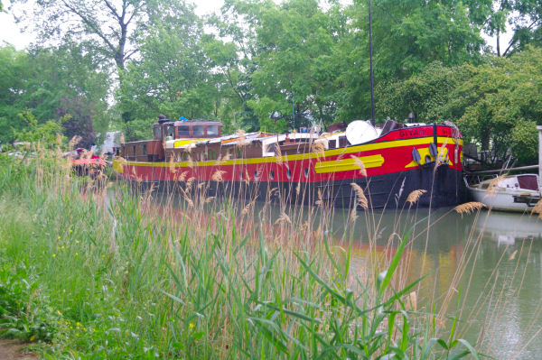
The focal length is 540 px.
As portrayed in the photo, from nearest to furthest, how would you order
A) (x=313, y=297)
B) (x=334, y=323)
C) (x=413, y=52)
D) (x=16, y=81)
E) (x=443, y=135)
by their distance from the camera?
(x=334, y=323) → (x=313, y=297) → (x=443, y=135) → (x=413, y=52) → (x=16, y=81)

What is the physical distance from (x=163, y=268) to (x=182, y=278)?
1.81 feet

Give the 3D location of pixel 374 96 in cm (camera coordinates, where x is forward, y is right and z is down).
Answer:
(2078, 397, -322)

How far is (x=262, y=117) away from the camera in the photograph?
26391mm

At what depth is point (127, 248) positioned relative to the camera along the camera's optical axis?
421 cm

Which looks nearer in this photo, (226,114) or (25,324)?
(25,324)

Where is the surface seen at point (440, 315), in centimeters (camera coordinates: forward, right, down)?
(282, 88, 71)

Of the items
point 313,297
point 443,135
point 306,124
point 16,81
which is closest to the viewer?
point 313,297

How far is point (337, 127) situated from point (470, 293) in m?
12.0

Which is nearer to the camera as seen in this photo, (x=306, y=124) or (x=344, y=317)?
(x=344, y=317)

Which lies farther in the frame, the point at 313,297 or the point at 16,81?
the point at 16,81

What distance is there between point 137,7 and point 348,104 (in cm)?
1892

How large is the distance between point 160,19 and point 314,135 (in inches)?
1284

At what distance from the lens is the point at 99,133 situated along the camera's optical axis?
3631cm

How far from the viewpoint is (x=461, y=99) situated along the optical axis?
55.9 ft

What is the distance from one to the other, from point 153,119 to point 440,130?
1961cm

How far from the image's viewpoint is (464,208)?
9.90 feet

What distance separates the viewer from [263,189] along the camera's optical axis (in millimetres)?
16922

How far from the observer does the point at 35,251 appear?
14.5 ft

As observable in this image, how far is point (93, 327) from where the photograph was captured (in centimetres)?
313

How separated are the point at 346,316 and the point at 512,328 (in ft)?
10.5

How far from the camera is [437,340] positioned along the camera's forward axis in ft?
6.77

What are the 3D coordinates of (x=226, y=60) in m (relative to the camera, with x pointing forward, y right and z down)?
(29.91, -2.47, -6.59)
